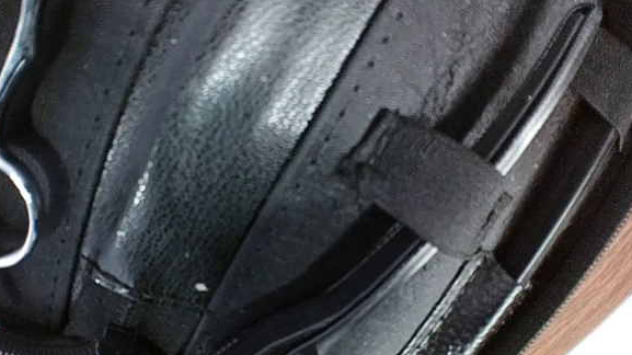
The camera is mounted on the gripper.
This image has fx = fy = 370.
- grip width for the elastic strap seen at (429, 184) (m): 0.018
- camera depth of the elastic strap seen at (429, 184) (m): 0.065
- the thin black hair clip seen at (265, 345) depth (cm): 8.3
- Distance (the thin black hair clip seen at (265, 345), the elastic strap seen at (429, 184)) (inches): 2.0
